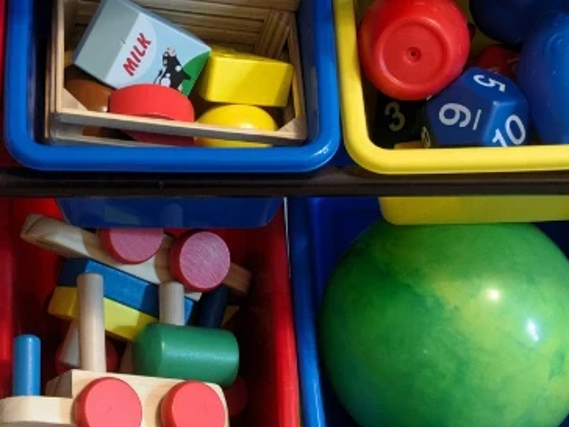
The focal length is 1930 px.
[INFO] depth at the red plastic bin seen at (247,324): 1303 mm.
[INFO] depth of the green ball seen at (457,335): 1188 mm.
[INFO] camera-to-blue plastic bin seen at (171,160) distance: 1096 mm.
